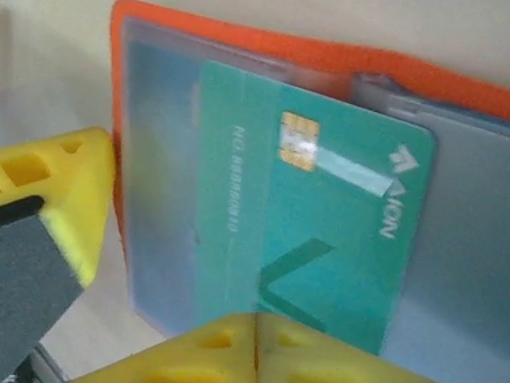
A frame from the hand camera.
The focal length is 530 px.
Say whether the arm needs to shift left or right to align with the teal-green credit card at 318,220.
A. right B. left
A.

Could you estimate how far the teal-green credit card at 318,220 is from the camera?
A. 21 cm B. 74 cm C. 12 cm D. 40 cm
C.

